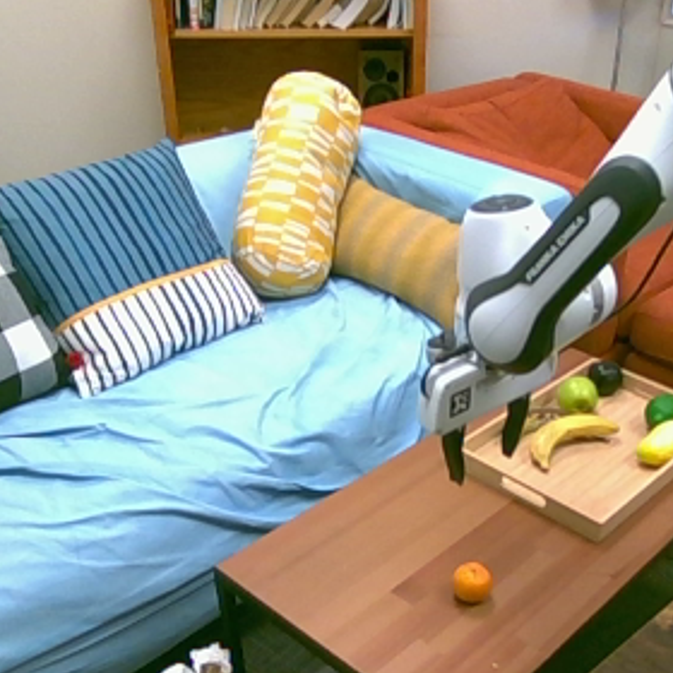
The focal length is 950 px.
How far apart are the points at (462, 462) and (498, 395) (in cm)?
9.3
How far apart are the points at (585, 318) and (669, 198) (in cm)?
18.4
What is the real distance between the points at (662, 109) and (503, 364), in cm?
27.0
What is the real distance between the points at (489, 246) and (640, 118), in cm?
22.8
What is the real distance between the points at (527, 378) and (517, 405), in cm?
4.0
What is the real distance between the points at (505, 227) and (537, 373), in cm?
23.1
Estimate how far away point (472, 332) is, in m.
0.930
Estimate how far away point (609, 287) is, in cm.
97.2
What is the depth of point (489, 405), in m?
1.120
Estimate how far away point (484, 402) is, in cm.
111.2
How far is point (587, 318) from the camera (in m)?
0.961
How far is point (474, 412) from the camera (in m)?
1.108
